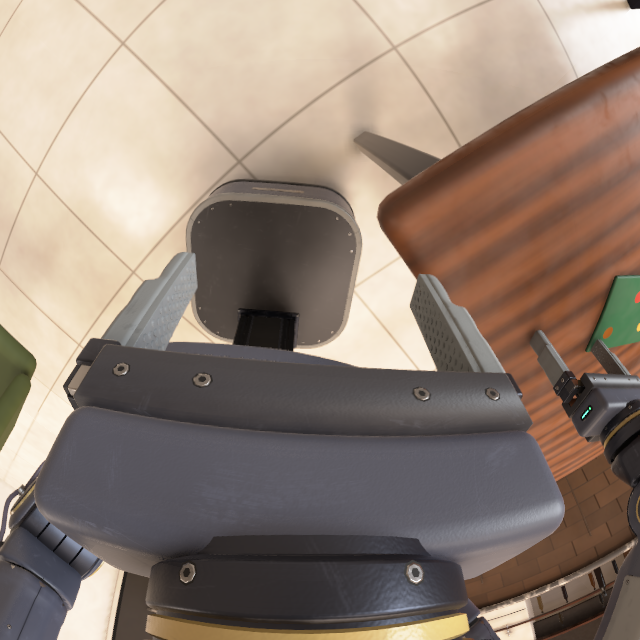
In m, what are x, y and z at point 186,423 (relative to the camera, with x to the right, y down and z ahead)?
(-0.027, 0.021, 0.061)

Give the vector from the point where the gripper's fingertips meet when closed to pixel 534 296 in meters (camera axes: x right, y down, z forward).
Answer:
(0.236, -0.005, 0.142)

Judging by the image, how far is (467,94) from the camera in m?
0.807

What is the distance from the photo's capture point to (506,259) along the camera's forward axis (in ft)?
0.917

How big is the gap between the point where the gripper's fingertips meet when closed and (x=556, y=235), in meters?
0.268

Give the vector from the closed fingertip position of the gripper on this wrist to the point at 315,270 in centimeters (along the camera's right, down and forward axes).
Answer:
(-0.6, -11.4, 73.0)

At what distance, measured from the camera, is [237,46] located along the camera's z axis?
28.36 inches

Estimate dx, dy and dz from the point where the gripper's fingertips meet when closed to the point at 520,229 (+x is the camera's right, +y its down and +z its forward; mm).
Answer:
(192, -64, 99)

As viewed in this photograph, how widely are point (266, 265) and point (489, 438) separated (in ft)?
2.799

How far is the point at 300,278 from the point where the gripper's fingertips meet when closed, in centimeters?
75.0

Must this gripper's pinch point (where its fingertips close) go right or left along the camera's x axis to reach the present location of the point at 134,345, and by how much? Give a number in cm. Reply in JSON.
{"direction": "left", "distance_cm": 5.2}

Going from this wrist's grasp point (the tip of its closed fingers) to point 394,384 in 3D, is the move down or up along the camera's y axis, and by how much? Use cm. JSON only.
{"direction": "down", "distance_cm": 3.6}

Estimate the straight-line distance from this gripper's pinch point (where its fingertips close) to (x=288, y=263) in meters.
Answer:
0.732

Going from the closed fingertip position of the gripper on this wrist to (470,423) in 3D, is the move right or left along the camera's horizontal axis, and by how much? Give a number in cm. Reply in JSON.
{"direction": "right", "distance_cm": 4.1}

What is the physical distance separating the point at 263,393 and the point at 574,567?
113.79 inches

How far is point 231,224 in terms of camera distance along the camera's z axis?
80.7 centimetres

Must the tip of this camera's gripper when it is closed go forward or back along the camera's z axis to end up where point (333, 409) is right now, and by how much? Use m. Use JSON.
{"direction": "back", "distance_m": 0.094}

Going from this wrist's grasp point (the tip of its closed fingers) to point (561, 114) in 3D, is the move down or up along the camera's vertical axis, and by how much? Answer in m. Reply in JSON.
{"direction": "up", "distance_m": 0.160}

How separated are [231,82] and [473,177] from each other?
89.5cm

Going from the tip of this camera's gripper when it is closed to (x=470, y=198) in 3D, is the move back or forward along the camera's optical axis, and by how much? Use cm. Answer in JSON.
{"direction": "forward", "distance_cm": 8.4}
